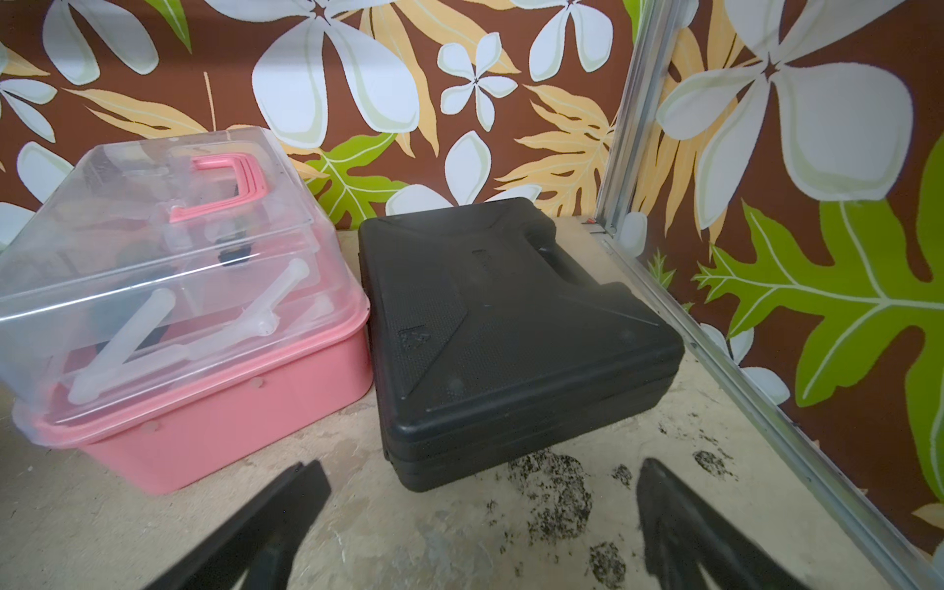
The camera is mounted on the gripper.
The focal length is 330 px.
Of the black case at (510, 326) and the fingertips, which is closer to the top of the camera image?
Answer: The black case at (510, 326).
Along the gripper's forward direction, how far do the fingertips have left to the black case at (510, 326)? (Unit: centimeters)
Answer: Approximately 11.9 centimeters.
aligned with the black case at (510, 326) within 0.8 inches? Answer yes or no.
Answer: No.
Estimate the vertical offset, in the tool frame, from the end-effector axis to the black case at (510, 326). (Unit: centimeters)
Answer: 2.5 centimeters down.
